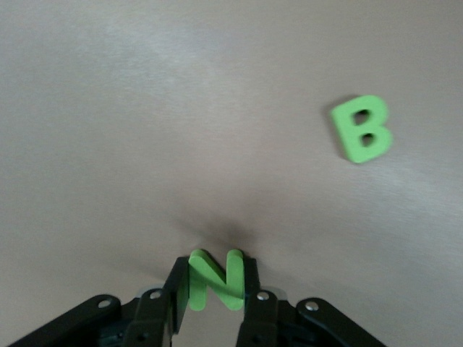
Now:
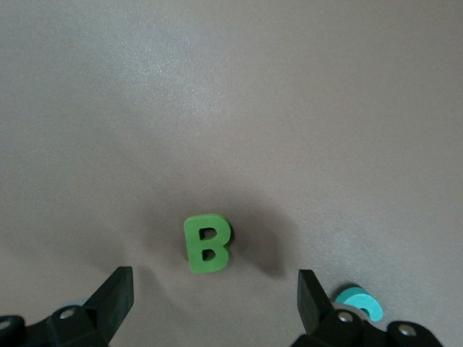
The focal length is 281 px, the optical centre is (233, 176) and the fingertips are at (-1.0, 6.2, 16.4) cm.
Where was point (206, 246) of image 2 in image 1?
[363, 130]
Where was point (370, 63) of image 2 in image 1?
out of view
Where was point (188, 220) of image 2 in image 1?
[337, 108]
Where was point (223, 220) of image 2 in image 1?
[377, 98]
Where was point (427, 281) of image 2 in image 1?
out of view
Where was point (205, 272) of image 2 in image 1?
[370, 157]
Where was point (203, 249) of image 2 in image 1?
[360, 134]
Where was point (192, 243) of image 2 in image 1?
[346, 131]
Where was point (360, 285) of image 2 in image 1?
out of view
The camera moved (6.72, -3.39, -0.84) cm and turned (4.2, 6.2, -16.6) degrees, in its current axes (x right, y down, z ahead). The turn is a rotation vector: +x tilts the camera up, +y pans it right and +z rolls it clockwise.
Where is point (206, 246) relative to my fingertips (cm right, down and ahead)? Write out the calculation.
In image 1: (363, 130)
Lens distortion: small
Corrected for the turn = (363, 130) rotated by (-4.2, -6.2, 16.6) degrees = (332, 185)
Disparity in x = 332 − 206 = 126 px
Pixels from centre = 332 − 233 = 99 px
Depth = (focal length × move right − pixels from centre × move ahead) / disparity = (281 × 6.72 − 99 × (-0.84)) / 126 = (1888.32 − (-83.16)) / 126 = 1971.48 / 126 = 15.6 cm
Right of the camera = (x − centre x) × depth / focal length = (206 − 233) × 15.6 / 281 = -1.5 cm
Down from the camera = (y − centre y) × depth / focal length = (246 − 176) × 15.6 / 281 = 3.9 cm
Offset = (right, down, depth) − fingertips = (-1.5, 3.9, 15.6) − (-1.0, 6.2, 16.4) = (-0.5, -2.3, -0.8) cm
Is that point where the fingertips would close? no
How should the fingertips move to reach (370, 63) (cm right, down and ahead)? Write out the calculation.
In image 1: out of view, so can't triangulate
Depth ≈ 15.8 cm
Right of the camera = (x − centre x) × depth / focal length = (370 − 233) × 15.8 / 281 = 7.7 cm
Down from the camera = (y − centre y) × depth / focal length = (63 − 176) × 15.8 / 281 = -6.4 cm
Offset = (right, down, depth) − fingertips = (7.7, -6.4, 15.8) − (-1.0, 6.2, 16.4) = (8.7, -12.6, -0.6) cm
Is that point where the fingertips would close? no
